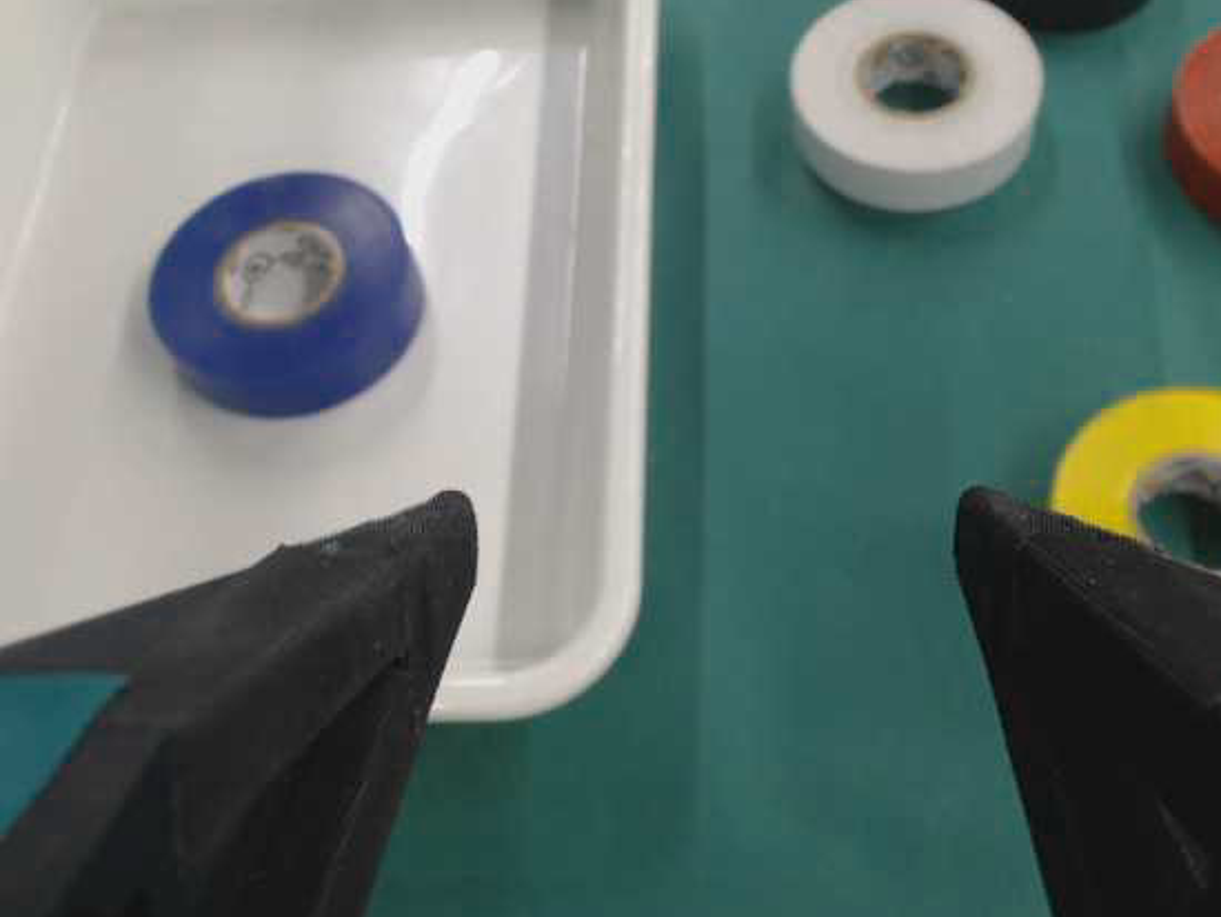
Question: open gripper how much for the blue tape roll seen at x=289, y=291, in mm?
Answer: 73

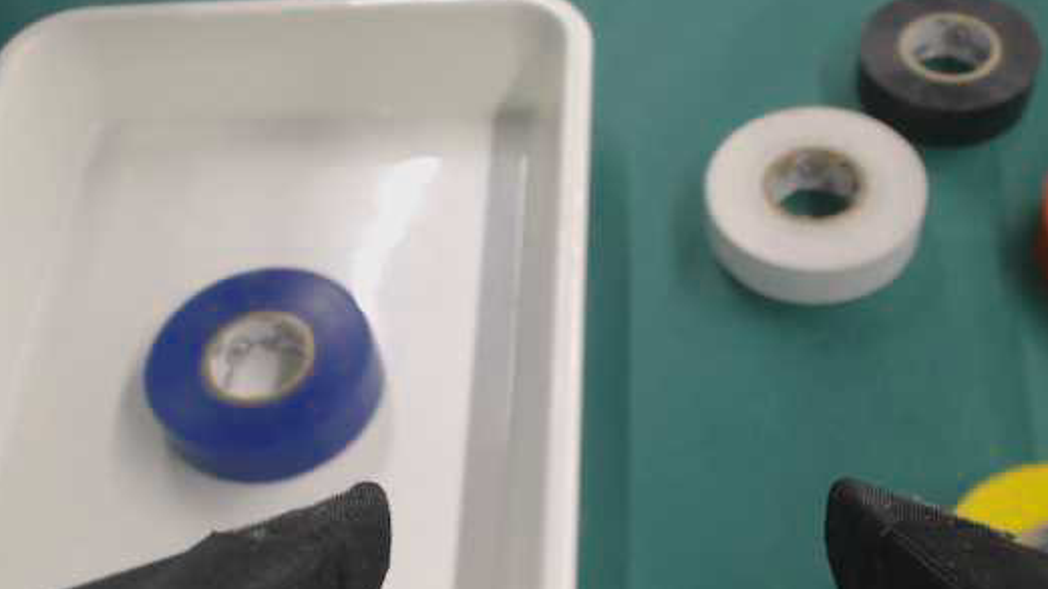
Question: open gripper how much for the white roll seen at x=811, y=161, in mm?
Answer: 74

